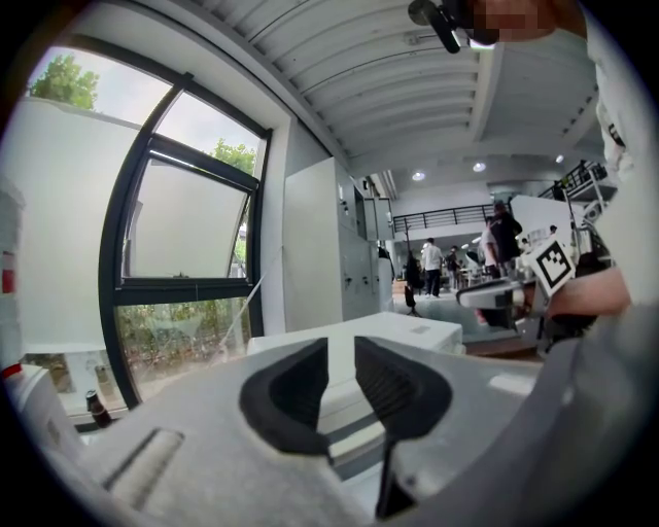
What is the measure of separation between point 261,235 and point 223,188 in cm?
45.9

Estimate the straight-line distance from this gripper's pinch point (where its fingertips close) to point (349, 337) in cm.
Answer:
22.4

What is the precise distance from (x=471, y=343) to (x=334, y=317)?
5.477ft

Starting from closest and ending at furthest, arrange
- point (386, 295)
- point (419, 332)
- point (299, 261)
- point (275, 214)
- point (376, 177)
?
point (419, 332), point (299, 261), point (275, 214), point (386, 295), point (376, 177)

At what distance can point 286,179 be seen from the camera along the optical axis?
3.318 feet

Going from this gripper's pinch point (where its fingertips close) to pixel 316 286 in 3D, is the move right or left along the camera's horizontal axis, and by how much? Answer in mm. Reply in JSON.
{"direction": "left", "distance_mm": 124}

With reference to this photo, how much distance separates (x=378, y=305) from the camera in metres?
1.476

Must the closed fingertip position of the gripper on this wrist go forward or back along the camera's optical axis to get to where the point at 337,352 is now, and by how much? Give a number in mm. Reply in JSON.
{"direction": "forward", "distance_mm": 131}

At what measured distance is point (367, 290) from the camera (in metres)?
1.157

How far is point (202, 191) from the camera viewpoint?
81.1 cm

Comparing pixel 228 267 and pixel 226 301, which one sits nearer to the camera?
pixel 226 301

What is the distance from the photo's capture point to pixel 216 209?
36.60 inches

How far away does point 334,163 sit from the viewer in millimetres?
837

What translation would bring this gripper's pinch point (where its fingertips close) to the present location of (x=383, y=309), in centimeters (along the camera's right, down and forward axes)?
(46.5, 43.5, 144.0)

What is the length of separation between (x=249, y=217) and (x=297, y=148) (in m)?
0.734

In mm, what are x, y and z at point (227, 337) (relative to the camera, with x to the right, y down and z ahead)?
(-513, 347, 592)

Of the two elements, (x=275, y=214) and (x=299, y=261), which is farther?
(x=275, y=214)

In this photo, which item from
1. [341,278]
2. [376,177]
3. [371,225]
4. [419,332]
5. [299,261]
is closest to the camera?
[419,332]

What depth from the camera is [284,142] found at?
3.509 ft

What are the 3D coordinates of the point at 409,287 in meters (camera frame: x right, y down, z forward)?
(1.076, 0.383, 2.221)

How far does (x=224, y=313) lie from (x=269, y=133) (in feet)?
5.282

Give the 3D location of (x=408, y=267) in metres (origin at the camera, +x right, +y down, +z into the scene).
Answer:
(1.088, 0.073, 2.296)

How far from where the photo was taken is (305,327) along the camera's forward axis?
85.5 centimetres

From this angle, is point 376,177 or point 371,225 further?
point 376,177

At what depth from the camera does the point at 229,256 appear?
3.531ft

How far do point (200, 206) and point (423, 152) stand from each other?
2.372m

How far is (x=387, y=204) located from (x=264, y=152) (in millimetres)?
1201
